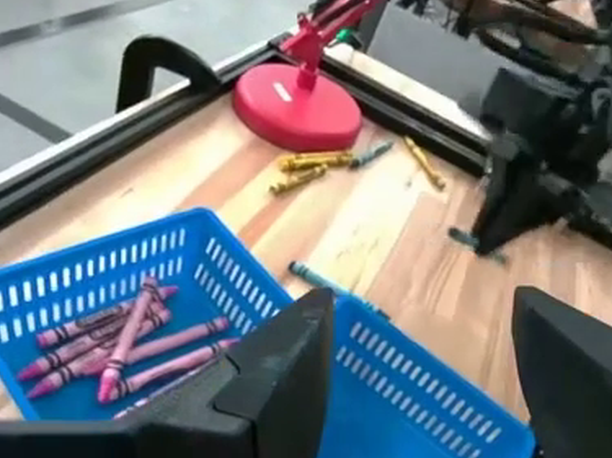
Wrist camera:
For someone facing the camera, would it be right to tell them the blue crayon seen at (297, 268) is on their left compared to the thin crayon seen at (51, 338)?

Yes.

From which side should air be blown at the blue basket seen at (428, 449) to move it away from the photo's middle, right or left?

Left.

Which way does the thin crayon seen at (51, 338) slide in the picture if it's pulled away from the blue crayon seen at (297, 268), right or left?

Left.

To centre the blue basket seen at (428, 449) in the next shot, should the wrist yaw right or left?

Right.

